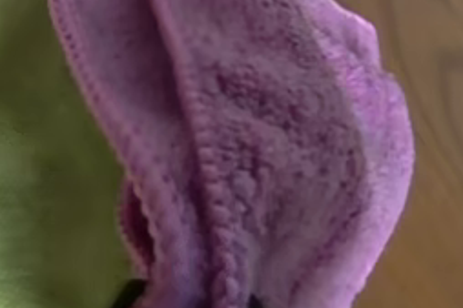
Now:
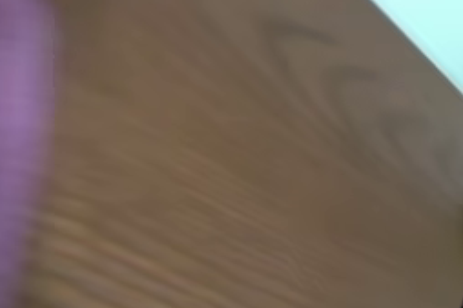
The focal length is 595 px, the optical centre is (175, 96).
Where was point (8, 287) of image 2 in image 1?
out of view
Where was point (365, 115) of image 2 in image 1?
out of view
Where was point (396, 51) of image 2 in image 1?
out of view
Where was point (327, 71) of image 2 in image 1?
out of view
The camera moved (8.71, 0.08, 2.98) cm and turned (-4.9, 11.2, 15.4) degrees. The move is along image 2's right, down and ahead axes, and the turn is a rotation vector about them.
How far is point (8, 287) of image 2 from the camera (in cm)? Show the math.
In image 1: out of view, so can't triangulate
Estimated depth ≈ 29.6 cm
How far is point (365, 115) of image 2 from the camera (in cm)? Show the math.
In image 1: out of view, so can't triangulate
Estimated depth ≈ 54.9 cm
